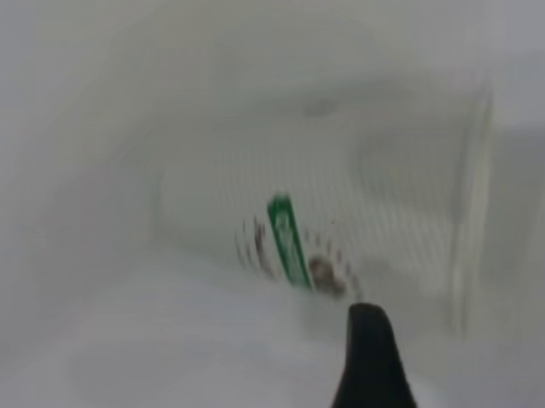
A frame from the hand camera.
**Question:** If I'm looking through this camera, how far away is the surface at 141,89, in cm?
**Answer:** 30.0

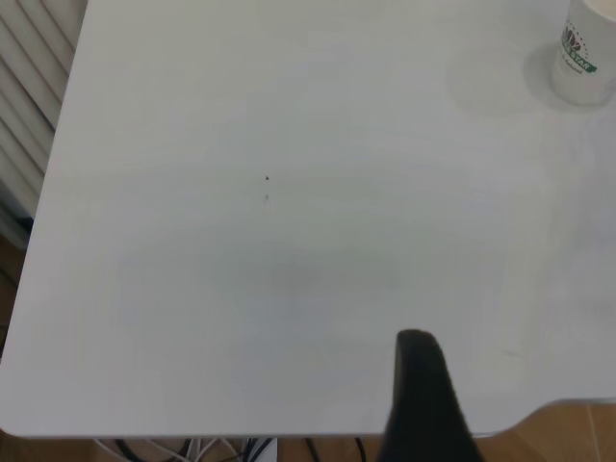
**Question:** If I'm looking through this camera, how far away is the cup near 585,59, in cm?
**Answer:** 51.7

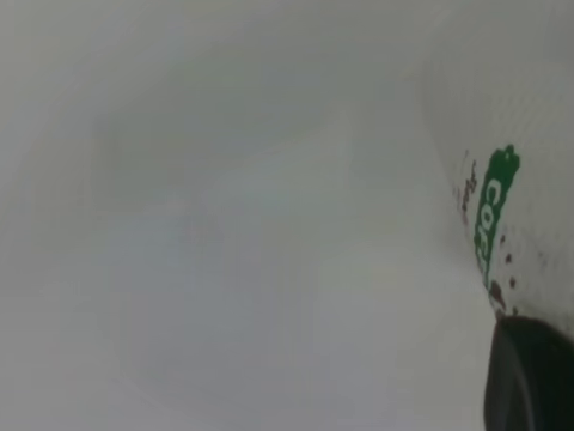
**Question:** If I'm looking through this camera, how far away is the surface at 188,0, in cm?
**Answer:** 30.2

